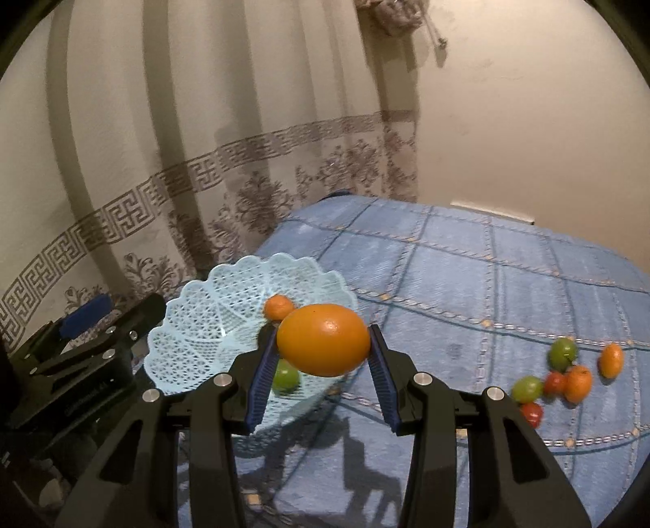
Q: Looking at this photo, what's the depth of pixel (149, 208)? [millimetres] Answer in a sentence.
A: The range from the camera to pixel (149, 208) is 242 millimetres.
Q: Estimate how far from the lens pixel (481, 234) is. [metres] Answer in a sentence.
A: The camera sees pixel (481, 234) at a depth of 0.366 metres.
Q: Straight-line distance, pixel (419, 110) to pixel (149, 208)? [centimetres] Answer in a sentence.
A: The 3D distance between pixel (419, 110) and pixel (149, 208) comes to 104.7 centimetres.
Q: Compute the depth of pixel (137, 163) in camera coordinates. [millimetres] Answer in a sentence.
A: Looking through the camera, pixel (137, 163) is about 213 millimetres away.
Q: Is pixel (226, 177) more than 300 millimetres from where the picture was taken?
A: yep
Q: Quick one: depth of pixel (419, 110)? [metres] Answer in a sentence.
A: Looking through the camera, pixel (419, 110) is about 0.846 metres away.
